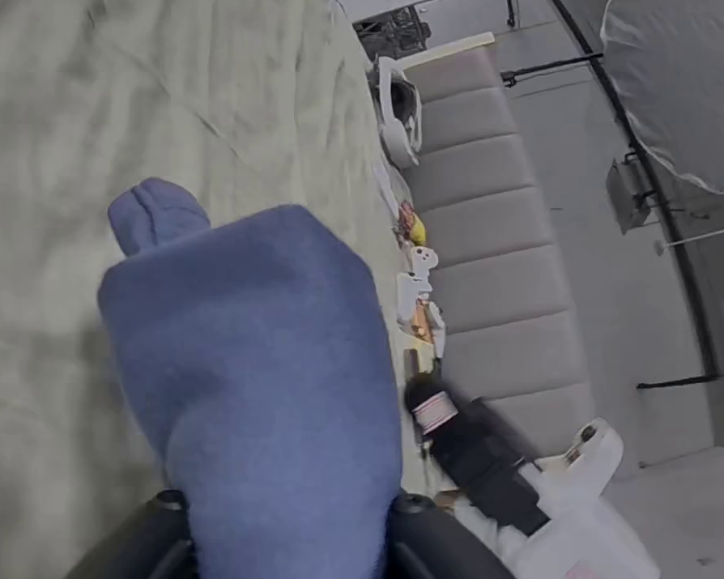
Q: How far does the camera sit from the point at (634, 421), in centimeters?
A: The point at (634, 421) sits about 628.6 cm away.
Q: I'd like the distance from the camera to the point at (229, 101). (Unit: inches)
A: It's 12.9 in away.
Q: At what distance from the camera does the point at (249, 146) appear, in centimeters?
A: The point at (249, 146) sits about 35.0 cm away.
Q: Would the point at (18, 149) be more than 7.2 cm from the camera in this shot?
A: Yes
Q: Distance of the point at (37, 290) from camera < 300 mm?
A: Yes
